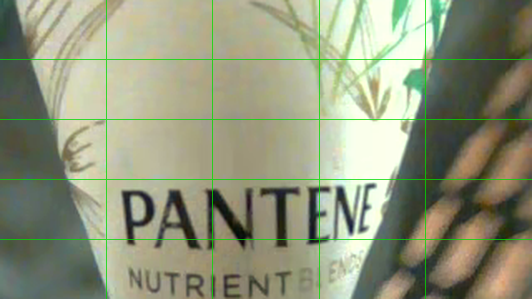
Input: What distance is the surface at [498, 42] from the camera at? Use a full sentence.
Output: Looking through the camera, the surface at [498, 42] is about 236 mm away.
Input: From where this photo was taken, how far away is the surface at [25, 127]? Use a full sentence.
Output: The range from the camera to the surface at [25, 127] is 211 mm.
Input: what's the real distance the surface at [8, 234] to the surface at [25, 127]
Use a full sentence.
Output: A string stretched from the surface at [8, 234] to the surface at [25, 127] would measure 45 mm.
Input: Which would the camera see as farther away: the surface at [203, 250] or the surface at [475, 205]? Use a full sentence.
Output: Between the surface at [203, 250] and the surface at [475, 205], the object deeper in the scene is the surface at [475, 205].
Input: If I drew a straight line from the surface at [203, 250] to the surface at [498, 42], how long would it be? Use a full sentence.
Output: Between the surface at [203, 250] and the surface at [498, 42], the distance is 212 mm.
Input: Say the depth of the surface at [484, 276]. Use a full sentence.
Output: The camera is separated from the surface at [484, 276] by 188 mm.
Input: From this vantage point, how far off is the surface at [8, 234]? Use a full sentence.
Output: The range from the camera to the surface at [8, 234] is 214 mm.
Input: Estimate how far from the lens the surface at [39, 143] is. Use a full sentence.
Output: Measured from the camera, the surface at [39, 143] is 212 mm away.
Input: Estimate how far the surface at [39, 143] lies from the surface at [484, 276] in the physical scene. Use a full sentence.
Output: Taking depth into account, the surface at [484, 276] and the surface at [39, 143] are 175 mm apart.
